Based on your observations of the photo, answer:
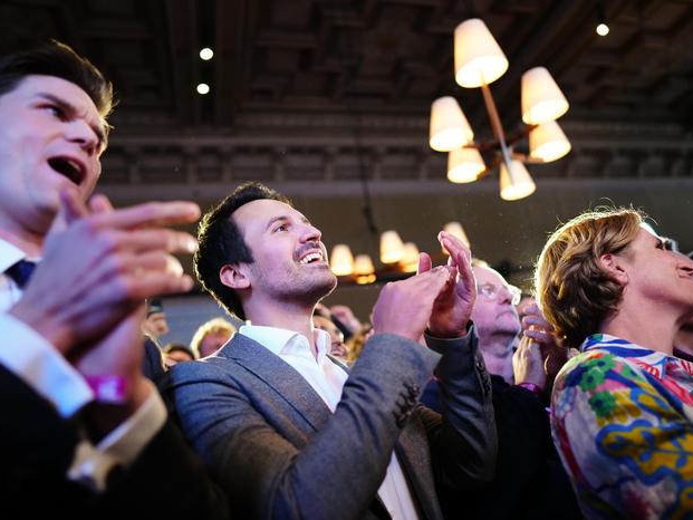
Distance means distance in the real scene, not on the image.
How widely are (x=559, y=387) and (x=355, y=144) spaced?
5501mm

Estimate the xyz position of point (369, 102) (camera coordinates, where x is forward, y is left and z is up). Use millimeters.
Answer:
(6040, -278, 1874)

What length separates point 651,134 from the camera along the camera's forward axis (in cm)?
686

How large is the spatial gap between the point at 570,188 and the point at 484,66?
11.8 ft

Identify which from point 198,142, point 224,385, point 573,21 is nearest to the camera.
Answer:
point 224,385

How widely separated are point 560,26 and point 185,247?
493 cm

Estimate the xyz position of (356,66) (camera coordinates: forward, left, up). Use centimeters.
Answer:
(529, -10, 201)

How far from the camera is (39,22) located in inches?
164

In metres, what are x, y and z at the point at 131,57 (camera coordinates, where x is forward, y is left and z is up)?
(4.85, 2.07, 1.94)

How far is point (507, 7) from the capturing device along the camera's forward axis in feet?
14.7

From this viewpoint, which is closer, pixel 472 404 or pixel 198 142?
pixel 472 404

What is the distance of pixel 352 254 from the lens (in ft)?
20.3

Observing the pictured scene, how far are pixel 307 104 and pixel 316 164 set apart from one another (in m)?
0.83

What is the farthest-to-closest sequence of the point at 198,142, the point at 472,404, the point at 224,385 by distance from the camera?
the point at 198,142, the point at 472,404, the point at 224,385

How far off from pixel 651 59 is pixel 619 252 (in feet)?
17.6

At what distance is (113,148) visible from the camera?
5.81m

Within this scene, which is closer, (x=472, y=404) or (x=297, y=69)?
(x=472, y=404)

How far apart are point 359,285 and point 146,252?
448 centimetres

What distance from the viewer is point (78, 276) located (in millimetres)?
553

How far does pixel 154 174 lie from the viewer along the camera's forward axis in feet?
20.0

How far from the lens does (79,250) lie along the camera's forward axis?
56 centimetres

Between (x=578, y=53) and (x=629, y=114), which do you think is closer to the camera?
(x=578, y=53)

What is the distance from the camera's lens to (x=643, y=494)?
932 millimetres
